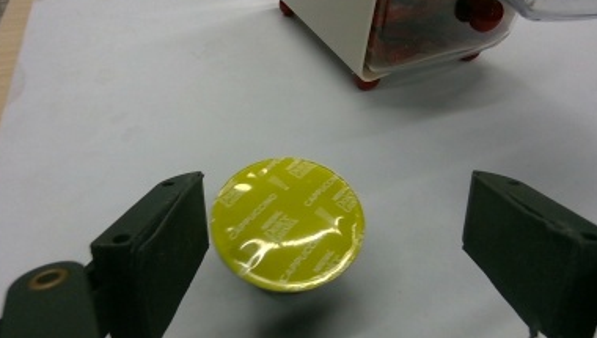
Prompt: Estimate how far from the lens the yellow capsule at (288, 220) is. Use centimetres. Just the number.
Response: 11.1

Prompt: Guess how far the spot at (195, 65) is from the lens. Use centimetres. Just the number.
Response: 23.8

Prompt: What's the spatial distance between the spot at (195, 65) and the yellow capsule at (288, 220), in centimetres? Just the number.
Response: 17.0

